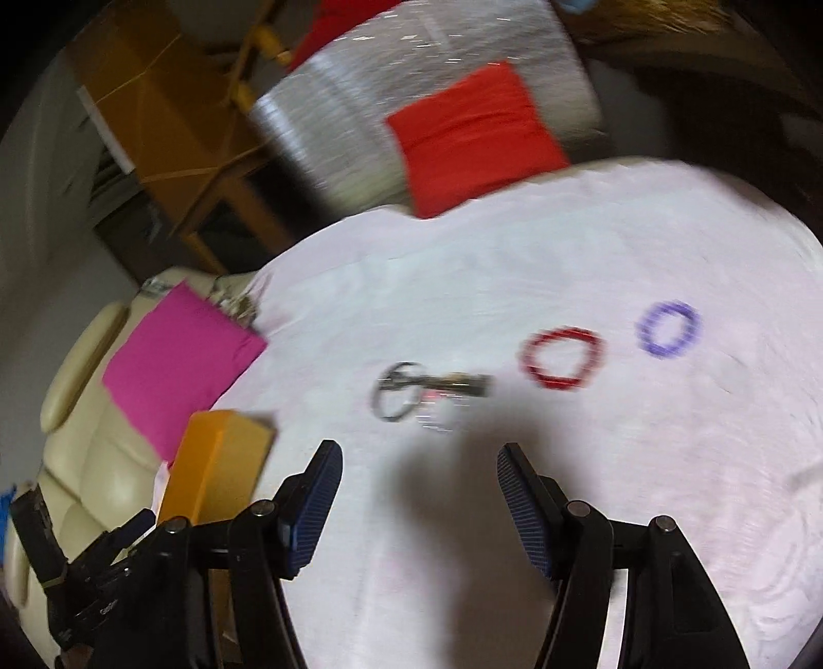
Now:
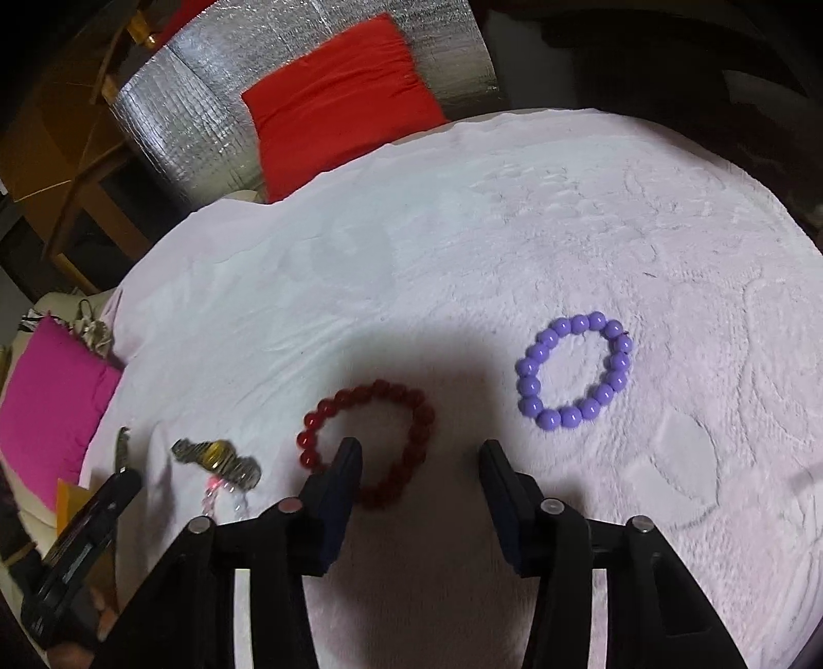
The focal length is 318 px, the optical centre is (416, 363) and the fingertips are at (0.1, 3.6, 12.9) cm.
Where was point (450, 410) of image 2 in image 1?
[611, 346]
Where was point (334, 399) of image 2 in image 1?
[547, 335]
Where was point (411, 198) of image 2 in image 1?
[565, 229]
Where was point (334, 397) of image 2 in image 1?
[547, 334]
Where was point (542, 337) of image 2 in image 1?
[656, 315]
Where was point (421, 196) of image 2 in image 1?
[571, 229]
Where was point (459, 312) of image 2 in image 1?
[609, 300]
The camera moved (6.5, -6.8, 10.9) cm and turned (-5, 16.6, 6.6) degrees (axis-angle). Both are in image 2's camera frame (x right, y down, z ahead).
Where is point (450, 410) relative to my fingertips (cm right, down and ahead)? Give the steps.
Match in image 1: (611, 346)
Lens distortion: significant, but it mostly cancels in the depth
Without the rotation = (611, 346) rotated by (5, -16.6, -6.6) degrees = (498, 306)
Disparity in y = 306 - 410 = -104 px
Pixels from centre = 306 - 363 = -57 px
Depth = (focal length · move down - pixels from centre · move ahead) / disparity = (318 · (-6.8) - (-57) · 10.9) / (-104) = (-2162.4 - (-621.3)) / (-104) = -1541.1 / (-104) = 14.8 cm
Right of the camera = (x - centre x) · depth / focal length = (450 - 416) · 14.8 / 318 = 1.6 cm
Down from the camera = (y - centre y) · depth / focal length = (410 - 363) · 14.8 / 318 = 2.2 cm
From the fingertips = (right, down, depth) - fingertips = (1.6, 2.2, 14.8) - (0.1, 3.6, 12.9) = (1.5, -1.4, 1.9) cm
Between the fingers? no
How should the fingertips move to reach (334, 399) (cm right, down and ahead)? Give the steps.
Match in image 1: (547, 335)
Lens distortion: too large to triangulate
Depth by eye ≈ 15.3 cm
Right of the camera ≈ -4.1 cm
Down from the camera ≈ 1.8 cm
From the fingertips = (right, down, depth) - fingertips = (-4.1, 1.8, 15.3) - (0.1, 3.6, 12.9) = (-4.2, -1.8, 2.4) cm
Between the fingers? no
